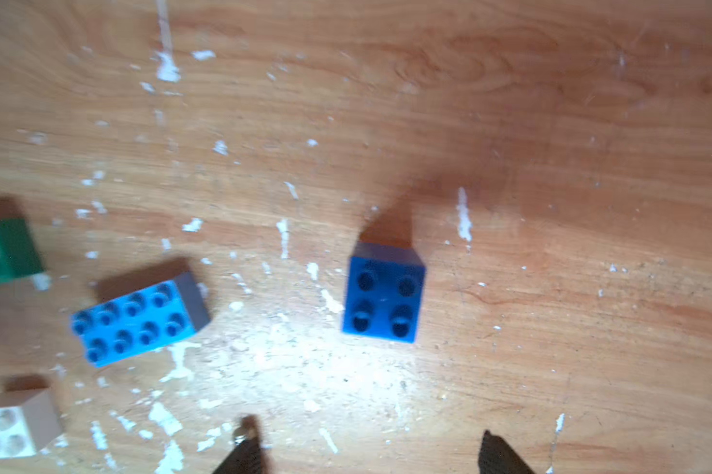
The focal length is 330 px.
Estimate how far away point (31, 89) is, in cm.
17.4
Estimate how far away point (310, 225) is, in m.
0.186
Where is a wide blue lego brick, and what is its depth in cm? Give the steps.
Pixel: (159, 315)
Edge pixels: (130, 294), (150, 350)
Size in the image = √((150 − 130)² + (350 − 294)²) = 59 px
Physical size ≈ 3.1 cm
Depth = focal length × physical size / size in the image = 330 × 3.1 / 59 = 17.3 cm
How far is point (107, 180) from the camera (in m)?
0.183
